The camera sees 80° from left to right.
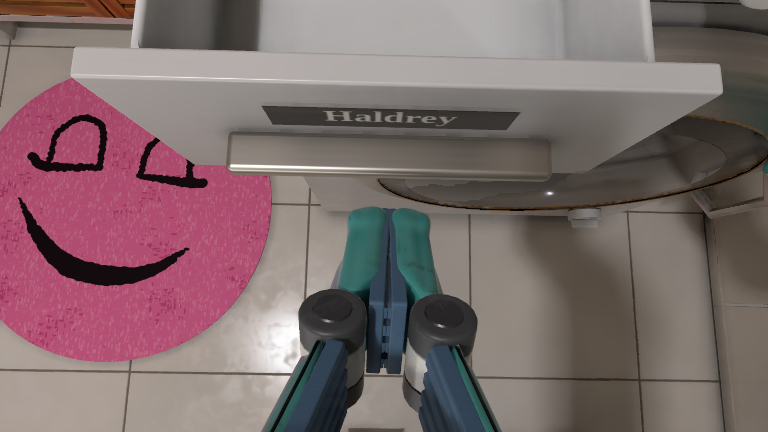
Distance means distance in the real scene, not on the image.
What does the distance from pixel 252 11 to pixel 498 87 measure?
15.2 centimetres

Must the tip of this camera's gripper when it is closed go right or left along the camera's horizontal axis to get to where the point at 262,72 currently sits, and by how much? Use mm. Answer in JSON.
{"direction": "left", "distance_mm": 36}

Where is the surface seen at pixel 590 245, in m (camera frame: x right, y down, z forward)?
(0.435, 0.062, 0.964)

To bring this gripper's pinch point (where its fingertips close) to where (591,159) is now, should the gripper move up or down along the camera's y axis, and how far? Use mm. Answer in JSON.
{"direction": "up", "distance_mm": 40}

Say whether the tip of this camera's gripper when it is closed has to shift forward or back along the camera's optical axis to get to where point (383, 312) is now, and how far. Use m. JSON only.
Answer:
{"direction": "back", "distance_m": 0.031}

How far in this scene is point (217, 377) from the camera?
35.67 inches

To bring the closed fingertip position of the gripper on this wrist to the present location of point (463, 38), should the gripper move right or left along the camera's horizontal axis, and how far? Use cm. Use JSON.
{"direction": "right", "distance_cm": 3.9}

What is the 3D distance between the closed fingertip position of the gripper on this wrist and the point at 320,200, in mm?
719

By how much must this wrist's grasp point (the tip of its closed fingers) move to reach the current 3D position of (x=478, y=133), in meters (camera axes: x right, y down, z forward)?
(0.035, -0.046, 0.037)

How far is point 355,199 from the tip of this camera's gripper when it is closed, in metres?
0.696

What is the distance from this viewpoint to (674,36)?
0.279 meters

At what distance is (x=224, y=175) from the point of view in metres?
0.968

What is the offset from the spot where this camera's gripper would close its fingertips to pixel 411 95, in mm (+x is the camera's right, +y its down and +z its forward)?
(8, -52, 5)

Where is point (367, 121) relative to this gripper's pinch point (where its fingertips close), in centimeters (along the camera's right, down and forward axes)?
(-0.7, -4.8, 2.5)

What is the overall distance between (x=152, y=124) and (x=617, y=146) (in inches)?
7.09

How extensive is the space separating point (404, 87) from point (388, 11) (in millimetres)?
116

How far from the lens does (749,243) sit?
85.8 cm

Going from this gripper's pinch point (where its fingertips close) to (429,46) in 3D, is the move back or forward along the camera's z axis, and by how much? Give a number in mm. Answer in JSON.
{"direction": "forward", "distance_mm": 92}

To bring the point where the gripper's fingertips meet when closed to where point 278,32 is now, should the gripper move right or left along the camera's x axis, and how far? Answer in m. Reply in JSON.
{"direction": "left", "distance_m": 0.053}

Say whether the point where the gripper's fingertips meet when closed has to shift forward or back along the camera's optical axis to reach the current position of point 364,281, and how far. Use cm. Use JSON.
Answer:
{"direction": "back", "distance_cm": 2.6}
